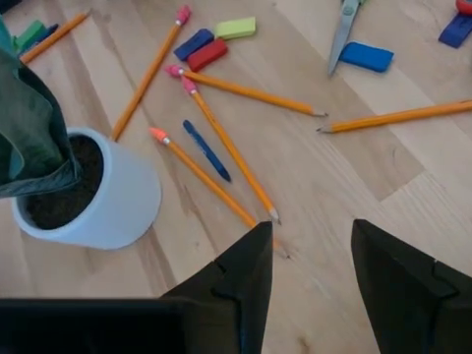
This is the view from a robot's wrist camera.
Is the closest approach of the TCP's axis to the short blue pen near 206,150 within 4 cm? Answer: no
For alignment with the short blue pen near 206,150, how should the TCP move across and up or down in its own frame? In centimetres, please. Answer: Move 8.4 cm to the left and 2.9 cm down.
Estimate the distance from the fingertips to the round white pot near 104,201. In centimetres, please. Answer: Roughly 20.5 cm.
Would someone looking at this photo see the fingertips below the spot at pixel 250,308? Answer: No.
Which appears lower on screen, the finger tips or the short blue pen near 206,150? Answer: The finger tips are lower in the picture.
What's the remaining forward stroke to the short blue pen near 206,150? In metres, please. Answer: 0.209 m more.
